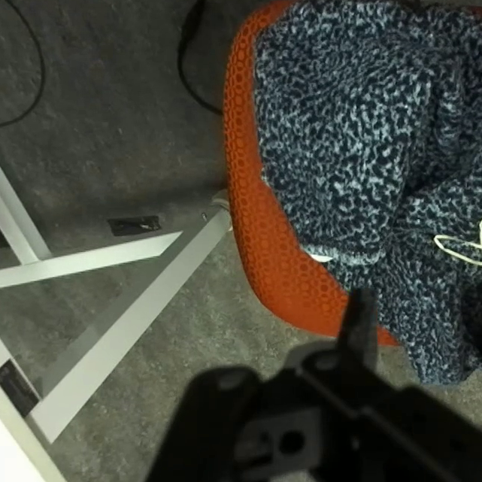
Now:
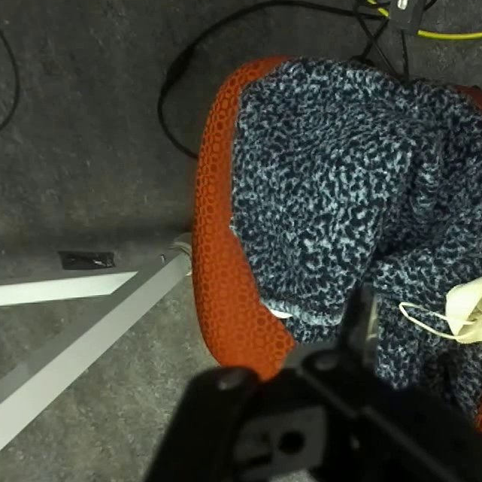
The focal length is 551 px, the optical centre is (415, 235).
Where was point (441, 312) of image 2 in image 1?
[476, 241]
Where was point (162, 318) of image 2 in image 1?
[211, 273]
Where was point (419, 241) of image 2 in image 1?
[448, 173]
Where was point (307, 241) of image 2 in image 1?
[337, 184]
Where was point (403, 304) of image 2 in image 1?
[438, 237]
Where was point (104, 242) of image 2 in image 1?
[148, 206]
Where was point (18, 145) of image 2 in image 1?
[52, 120]
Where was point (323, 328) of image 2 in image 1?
[363, 268]
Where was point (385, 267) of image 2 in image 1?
[416, 202]
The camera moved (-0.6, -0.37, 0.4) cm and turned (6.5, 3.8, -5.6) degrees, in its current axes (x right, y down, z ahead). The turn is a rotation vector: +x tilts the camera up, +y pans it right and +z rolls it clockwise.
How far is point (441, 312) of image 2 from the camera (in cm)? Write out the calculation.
Match in image 1: (476, 241)
Lens distortion: small
With the camera's turn undone = (476, 241) rotated by (-6.5, -3.8, 5.6) degrees = (436, 308)
Parallax in x = 436 - 441 = -5 px, too small to triangulate
Estimated depth ≈ 61.4 cm
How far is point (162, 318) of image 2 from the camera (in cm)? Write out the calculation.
Match in image 1: (211, 273)
Lens distortion: small
With the camera's turn undone = (211, 273) rotated by (-6.5, -3.8, 5.6) degrees = (159, 316)
Parallax in x = 159 - 162 = -3 px, too small to triangulate
Estimated depth ≈ 140.7 cm
